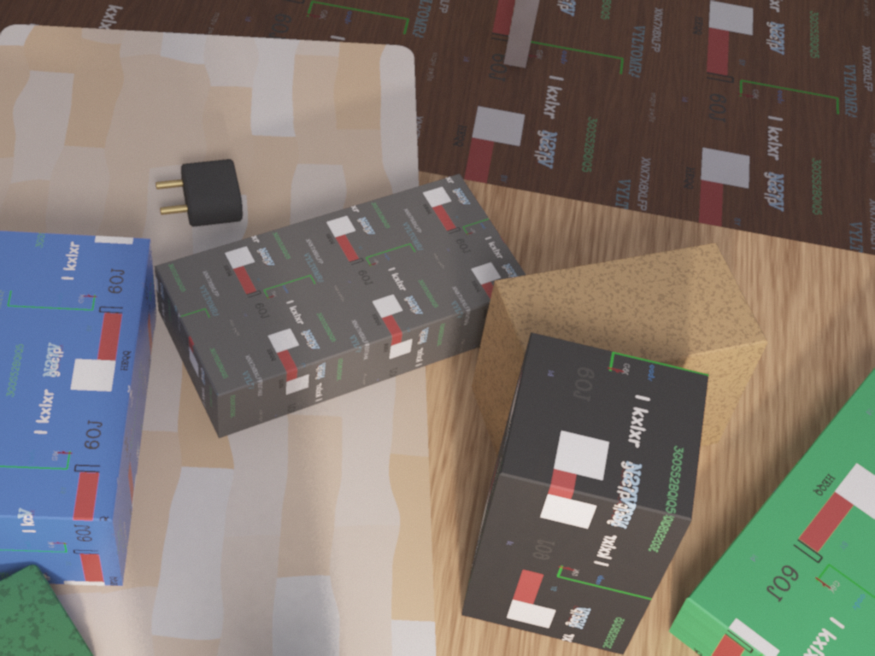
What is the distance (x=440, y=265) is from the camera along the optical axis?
2.439 feet

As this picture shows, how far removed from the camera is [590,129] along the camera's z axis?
78.86 inches

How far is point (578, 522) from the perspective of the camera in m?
0.581

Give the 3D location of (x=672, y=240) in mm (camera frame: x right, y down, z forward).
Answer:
(136, -51, 825)

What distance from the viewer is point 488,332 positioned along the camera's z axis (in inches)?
27.60

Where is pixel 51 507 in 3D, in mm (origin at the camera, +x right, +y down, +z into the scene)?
(-165, 77, 609)

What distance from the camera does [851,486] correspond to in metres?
0.692

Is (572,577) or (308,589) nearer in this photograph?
(572,577)

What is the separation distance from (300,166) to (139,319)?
18.8cm

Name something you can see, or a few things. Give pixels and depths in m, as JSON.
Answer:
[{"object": "box", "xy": [333, 301], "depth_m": 0.722}]

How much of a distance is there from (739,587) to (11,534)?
326 millimetres

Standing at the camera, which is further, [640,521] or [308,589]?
[308,589]

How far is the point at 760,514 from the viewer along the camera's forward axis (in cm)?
67.7

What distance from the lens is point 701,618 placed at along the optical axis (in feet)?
2.128

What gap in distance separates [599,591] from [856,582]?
129mm

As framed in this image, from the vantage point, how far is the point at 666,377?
1.977 feet

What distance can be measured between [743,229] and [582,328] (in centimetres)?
131.0

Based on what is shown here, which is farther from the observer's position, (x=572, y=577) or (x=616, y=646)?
(x=616, y=646)
